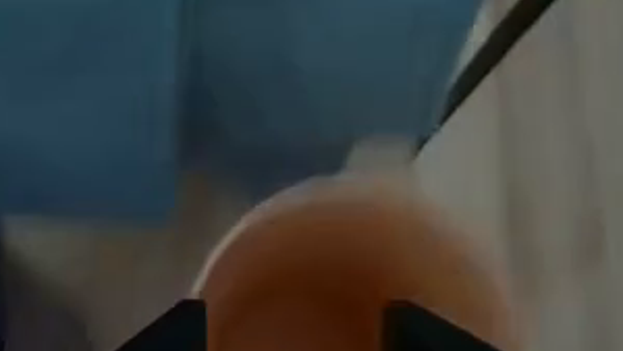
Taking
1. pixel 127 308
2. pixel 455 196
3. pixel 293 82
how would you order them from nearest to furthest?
pixel 293 82 < pixel 127 308 < pixel 455 196

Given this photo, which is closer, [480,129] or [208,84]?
[208,84]

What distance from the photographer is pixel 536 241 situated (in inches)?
13.65

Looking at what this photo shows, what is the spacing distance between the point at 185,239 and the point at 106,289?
4.0 cm

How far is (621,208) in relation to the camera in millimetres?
359

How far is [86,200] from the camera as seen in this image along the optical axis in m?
0.187

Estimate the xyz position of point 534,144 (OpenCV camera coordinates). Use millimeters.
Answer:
(114, -15, 364)

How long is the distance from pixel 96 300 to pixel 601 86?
0.934 ft

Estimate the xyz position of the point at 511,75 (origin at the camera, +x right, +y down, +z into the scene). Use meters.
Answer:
(0.105, -0.052, 0.374)

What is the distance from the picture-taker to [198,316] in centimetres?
9.5

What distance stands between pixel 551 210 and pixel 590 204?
2.2cm

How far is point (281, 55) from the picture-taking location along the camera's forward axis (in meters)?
0.179

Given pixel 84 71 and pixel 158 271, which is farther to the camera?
pixel 158 271

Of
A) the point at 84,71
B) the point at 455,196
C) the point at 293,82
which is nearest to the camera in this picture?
the point at 84,71

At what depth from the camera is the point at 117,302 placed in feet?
0.909

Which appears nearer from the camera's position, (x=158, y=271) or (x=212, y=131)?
(x=212, y=131)

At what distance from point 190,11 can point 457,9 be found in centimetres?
6.7

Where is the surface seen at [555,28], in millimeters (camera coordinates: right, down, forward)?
(132, -80, 387)

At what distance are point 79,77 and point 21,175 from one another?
35 mm

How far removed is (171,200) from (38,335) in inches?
5.05

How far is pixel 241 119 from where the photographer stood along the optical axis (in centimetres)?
19.4

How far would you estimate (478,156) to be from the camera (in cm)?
35.7

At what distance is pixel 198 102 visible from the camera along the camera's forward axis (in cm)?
18.6
